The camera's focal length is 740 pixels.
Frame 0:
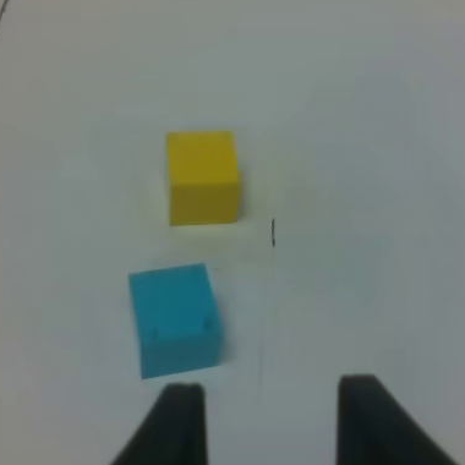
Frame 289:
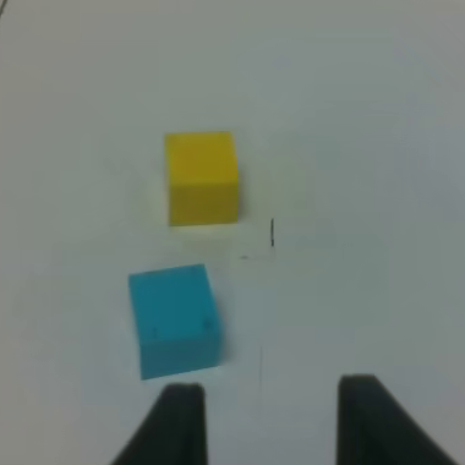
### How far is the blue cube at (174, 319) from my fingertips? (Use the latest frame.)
9.7 inches.

